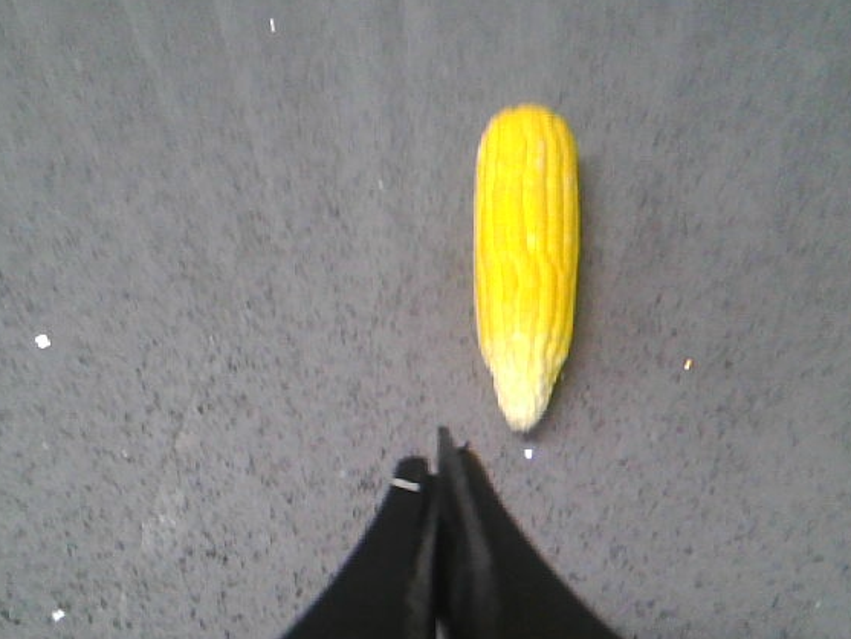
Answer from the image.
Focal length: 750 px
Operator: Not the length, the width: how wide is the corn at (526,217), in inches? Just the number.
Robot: 1.7
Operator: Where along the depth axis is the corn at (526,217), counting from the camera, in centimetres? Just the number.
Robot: 33.7
